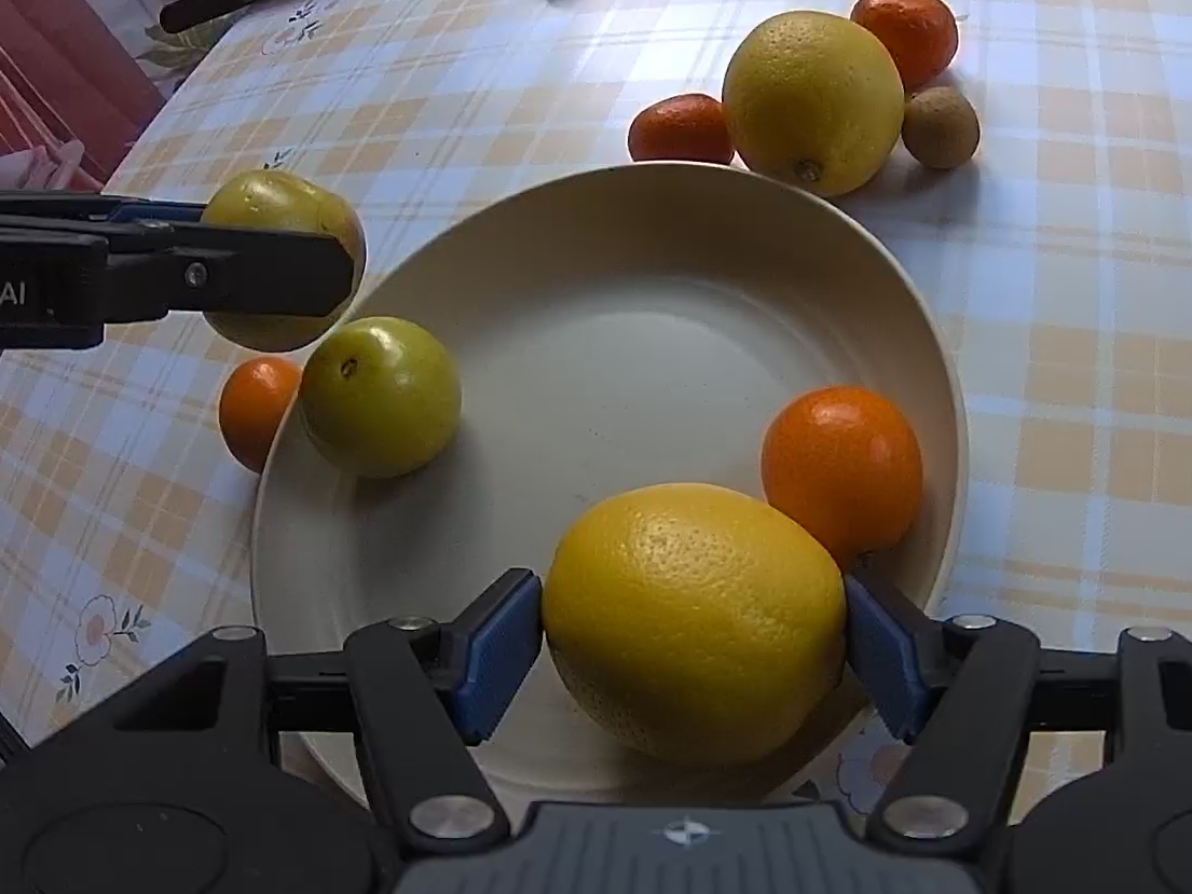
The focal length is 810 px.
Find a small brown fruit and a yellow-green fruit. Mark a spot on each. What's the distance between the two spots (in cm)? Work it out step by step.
Small brown fruit: at (941, 125), depth ~ 22.3 cm
Yellow-green fruit: at (689, 607), depth ~ 11.4 cm
Difference in the image plane ~ 13.3 cm
Depth difference = 22.3 - 11.4 = 10.9 cm
Total distance = sqrt(difference in the image plane**2 + depth difference**2) = sqrt(13.3**2 + 10.9**2) = 17.2 cm
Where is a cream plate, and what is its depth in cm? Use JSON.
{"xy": [629, 325], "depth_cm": 23.9}
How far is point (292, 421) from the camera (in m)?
0.23
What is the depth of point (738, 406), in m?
0.21
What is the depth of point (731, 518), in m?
0.12
